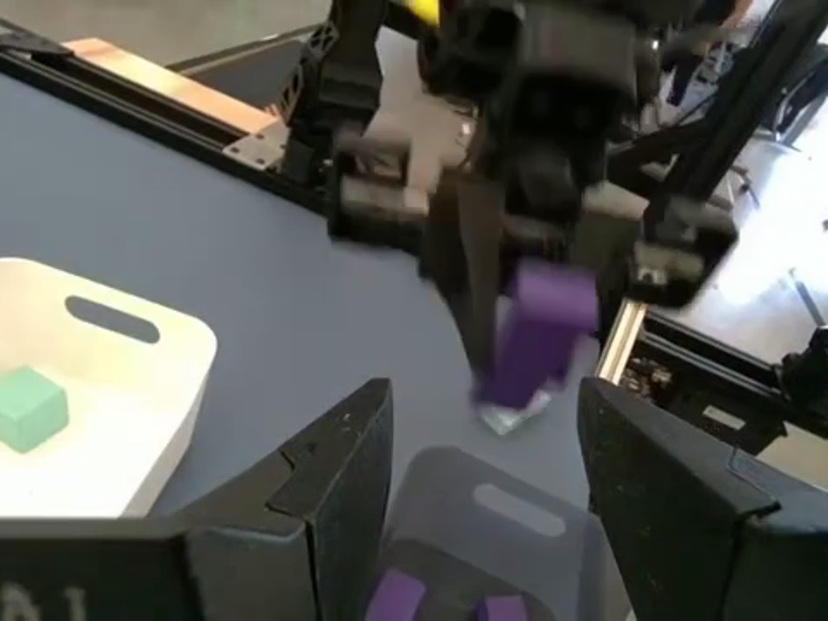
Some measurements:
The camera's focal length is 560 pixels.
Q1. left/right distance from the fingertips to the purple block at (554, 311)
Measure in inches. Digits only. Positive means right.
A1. 1.1

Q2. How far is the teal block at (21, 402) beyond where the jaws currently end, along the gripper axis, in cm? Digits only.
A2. 16.5

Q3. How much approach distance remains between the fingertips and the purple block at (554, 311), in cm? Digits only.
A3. 7.3

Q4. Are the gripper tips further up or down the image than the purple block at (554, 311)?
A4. down

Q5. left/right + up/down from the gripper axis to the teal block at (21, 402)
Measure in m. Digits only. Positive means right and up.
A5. -0.232, -0.090

